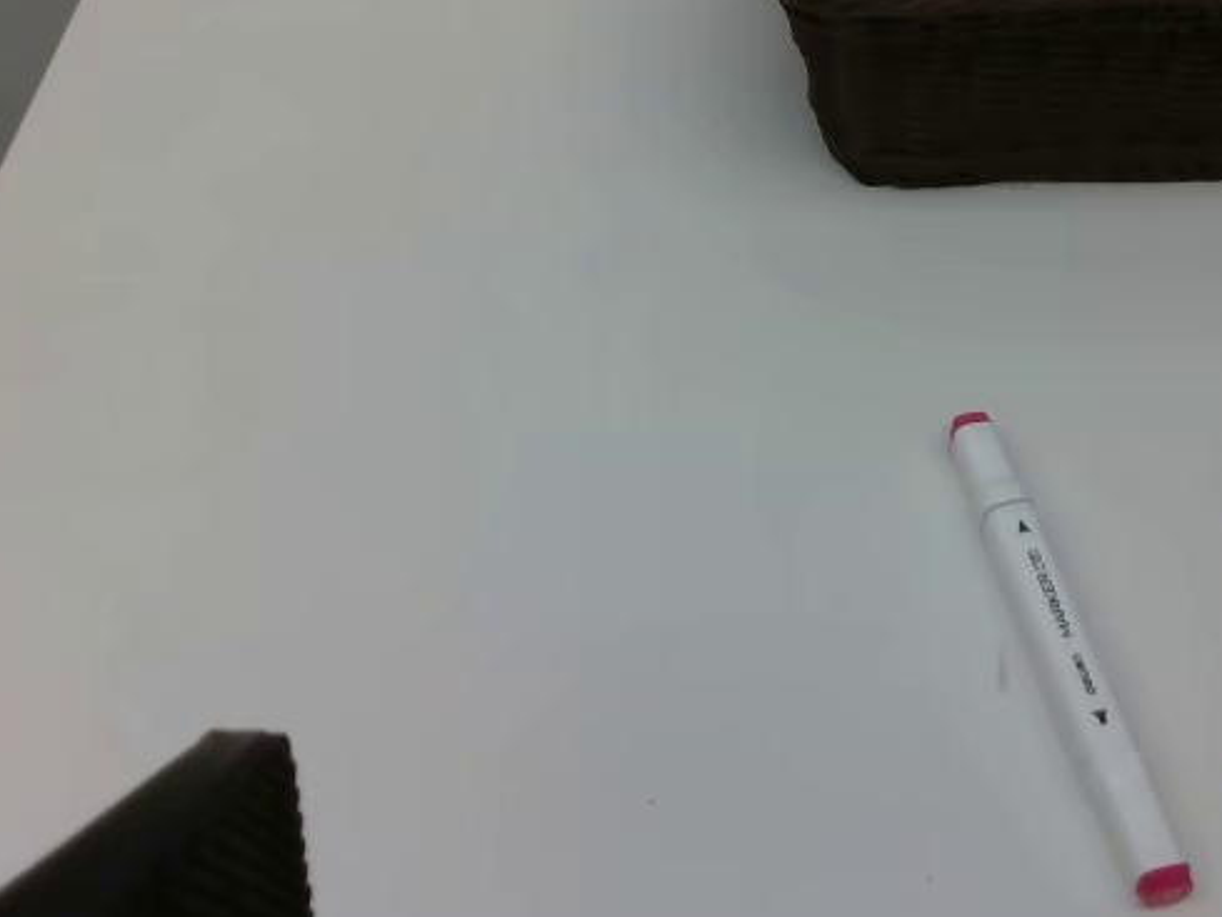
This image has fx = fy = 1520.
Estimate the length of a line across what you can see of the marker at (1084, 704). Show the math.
Real size ≈ 15.3 cm
Edge pixels: (960, 417), (1170, 903)
Apparent size = √((1170 − 960)² + (903 − 417)²) = 529 px
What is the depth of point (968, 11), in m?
0.468
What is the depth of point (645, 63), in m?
0.606
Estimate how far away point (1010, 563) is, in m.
0.424
